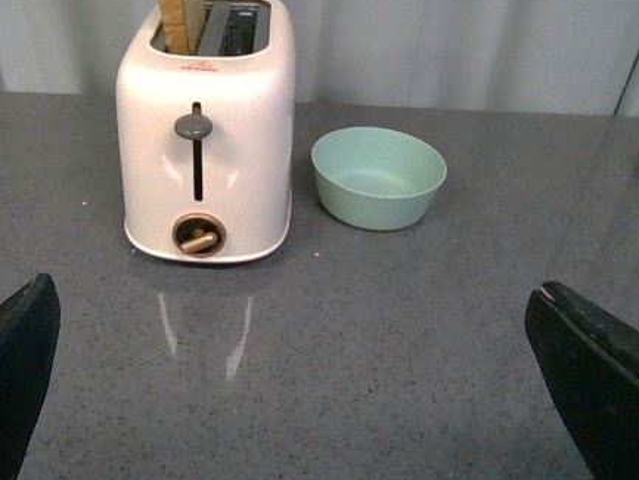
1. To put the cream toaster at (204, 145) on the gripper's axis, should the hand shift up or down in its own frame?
It's down.
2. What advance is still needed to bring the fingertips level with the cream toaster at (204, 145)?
0.269 meters from the fingertips.
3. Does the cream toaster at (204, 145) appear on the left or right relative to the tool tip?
Looks like left.
